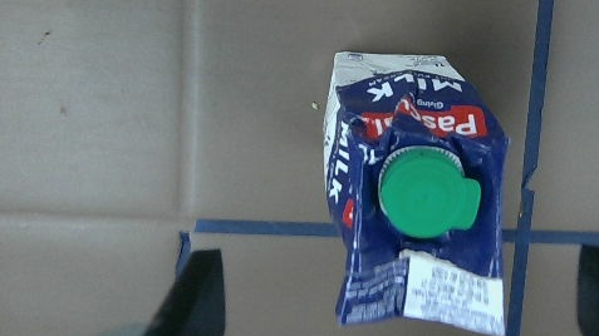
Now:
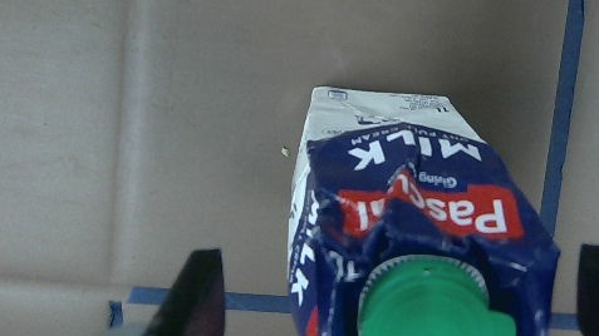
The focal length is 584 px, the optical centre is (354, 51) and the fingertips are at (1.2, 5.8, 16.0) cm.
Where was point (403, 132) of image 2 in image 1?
[406, 75]
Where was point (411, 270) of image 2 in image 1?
[412, 154]
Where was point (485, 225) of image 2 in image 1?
[462, 130]
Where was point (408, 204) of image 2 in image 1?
[409, 117]
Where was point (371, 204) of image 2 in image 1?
[384, 120]
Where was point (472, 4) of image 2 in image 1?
out of view
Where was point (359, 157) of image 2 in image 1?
[375, 93]
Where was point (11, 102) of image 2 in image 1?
[95, 74]
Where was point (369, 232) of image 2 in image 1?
[383, 134]
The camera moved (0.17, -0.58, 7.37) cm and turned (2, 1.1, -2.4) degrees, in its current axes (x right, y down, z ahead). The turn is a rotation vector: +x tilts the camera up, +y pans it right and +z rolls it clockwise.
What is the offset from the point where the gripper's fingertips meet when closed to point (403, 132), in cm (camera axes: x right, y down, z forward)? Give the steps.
Match in image 1: (406, 75)
Lens distortion: small
Corrected for the turn = (406, 75) rotated by (-2, -1.1, 2.4) degrees = (393, 97)
Shift in y = 97 - 132 = -35 px
Pixels from centre = 97 - 51 = 46 px
Depth = (focal length * move down - pixels from centre * move ahead) / shift = (584 * (-0.58) - 46 * 7.37) / (-35) = (-338.72 - 339.02) / (-35) = -677.74 / (-35) = 19.4 cm
Right of the camera = (x - centre x) * depth / focal length = (403 - 354) * 19.4 / 584 = 1.6 cm
Down from the camera = (y - centre y) * depth / focal length = (132 - 51) * 19.4 / 584 = 2.7 cm
From the fingertips = (right, down, depth) - fingertips = (1.6, 2.7, 19.4) - (1.2, 5.8, 16.0) = (0.4, -3.1, 3.4) cm
Between the fingers? no
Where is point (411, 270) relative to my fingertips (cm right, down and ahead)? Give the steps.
Match in image 1: (412, 154)
Lens distortion: small
Corrected for the turn = (412, 154) rotated by (-2, -1.1, 2.4) degrees = (396, 177)
Shift in y = 177 - 270 = -93 px
Pixels from centre = 177 - 51 = 126 px
Depth = (focal length * move down - pixels from centre * move ahead) / shift = (584 * (-0.58) - 126 * 7.37) / (-93) = (-338.72 - 928.62) / (-93) = -1267.34 / (-93) = 13.6 cm
Right of the camera = (x - centre x) * depth / focal length = (411 - 354) * 13.6 / 584 = 1.3 cm
Down from the camera = (y - centre y) * depth / focal length = (270 - 51) * 13.6 / 584 = 5.1 cm
From the fingertips = (right, down, depth) - fingertips = (1.3, 5.1, 13.6) - (1.2, 5.8, 16.0) = (0.1, -0.7, -2.4) cm
Between the fingers? yes
